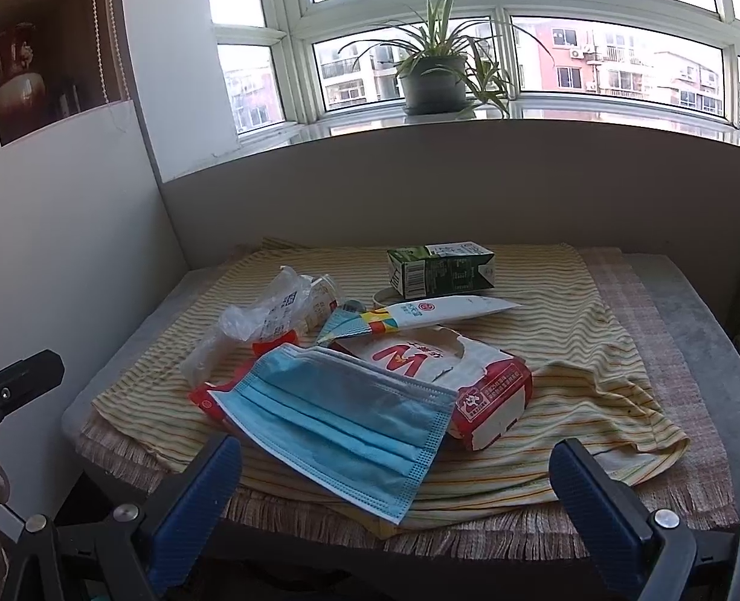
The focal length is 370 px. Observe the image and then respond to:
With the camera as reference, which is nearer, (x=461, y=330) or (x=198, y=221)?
(x=461, y=330)

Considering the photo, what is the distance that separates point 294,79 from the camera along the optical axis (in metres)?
1.170

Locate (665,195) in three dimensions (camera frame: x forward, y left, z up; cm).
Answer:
(43.2, -45.7, 17.6)

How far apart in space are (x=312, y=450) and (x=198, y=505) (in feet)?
0.547

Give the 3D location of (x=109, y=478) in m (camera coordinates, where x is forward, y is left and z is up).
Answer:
(0.312, 0.302, -0.194)

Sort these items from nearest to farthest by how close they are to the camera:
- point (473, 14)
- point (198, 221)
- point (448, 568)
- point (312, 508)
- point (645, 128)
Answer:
point (448, 568) < point (312, 508) < point (645, 128) < point (198, 221) < point (473, 14)

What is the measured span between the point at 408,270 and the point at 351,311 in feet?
0.248

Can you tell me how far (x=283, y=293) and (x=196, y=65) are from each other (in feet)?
2.593

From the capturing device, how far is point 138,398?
375 mm

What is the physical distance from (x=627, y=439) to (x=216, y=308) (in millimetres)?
529

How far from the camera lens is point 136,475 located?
0.292m

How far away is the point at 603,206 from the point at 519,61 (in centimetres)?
88.2

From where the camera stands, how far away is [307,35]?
3.571 feet

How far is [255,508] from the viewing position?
9.49 inches

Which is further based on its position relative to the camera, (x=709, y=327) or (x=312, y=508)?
(x=709, y=327)

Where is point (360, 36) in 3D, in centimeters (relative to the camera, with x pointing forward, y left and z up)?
(110.8, 4.8, 96.2)

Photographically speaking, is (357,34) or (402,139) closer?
(402,139)

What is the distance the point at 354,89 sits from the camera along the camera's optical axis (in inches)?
48.79

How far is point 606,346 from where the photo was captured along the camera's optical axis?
28.9 centimetres

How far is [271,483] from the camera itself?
0.822ft

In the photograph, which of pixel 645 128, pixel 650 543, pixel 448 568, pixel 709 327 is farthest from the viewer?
pixel 645 128

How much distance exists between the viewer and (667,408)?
0.226m

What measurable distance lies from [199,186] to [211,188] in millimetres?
32
